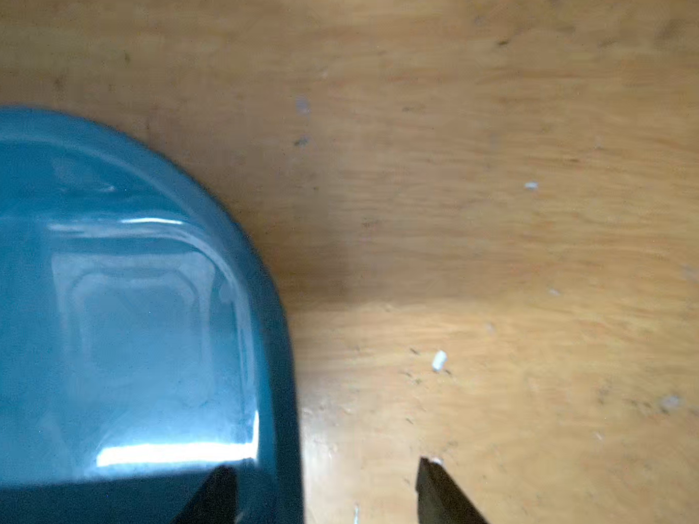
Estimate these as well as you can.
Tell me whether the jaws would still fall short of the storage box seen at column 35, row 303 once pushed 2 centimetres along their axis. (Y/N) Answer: Y
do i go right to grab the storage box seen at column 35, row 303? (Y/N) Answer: N
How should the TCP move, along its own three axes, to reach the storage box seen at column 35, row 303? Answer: 10.2 centimetres left, 2.8 centimetres up and 4.5 centimetres forward
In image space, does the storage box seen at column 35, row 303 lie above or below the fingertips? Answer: above
